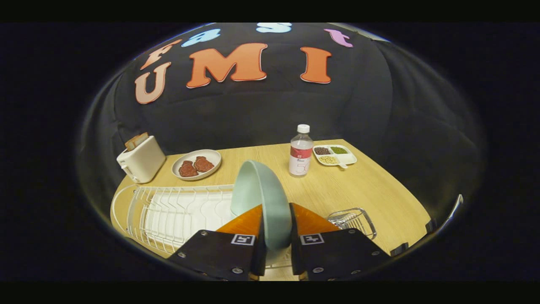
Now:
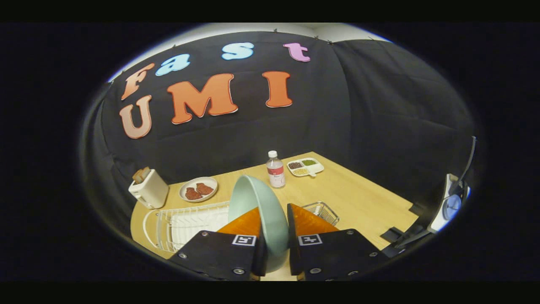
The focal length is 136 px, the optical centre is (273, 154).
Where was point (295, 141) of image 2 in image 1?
[325, 125]
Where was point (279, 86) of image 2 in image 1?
[318, 62]
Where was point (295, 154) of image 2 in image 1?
[322, 138]
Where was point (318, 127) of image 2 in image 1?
[353, 114]
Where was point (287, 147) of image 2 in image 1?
[315, 128]
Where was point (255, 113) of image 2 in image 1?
[286, 85]
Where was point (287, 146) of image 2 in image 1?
[316, 128]
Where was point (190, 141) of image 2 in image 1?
[203, 107]
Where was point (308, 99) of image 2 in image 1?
[346, 81]
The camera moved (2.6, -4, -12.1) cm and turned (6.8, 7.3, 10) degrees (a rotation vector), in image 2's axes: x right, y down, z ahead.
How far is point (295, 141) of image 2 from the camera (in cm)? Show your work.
In image 1: (325, 125)
Lens distortion: too large to triangulate
Depth ≈ 83.9 cm
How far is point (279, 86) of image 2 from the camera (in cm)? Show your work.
In image 1: (318, 62)
Lens distortion: too large to triangulate
Depth ≈ 65.9 cm
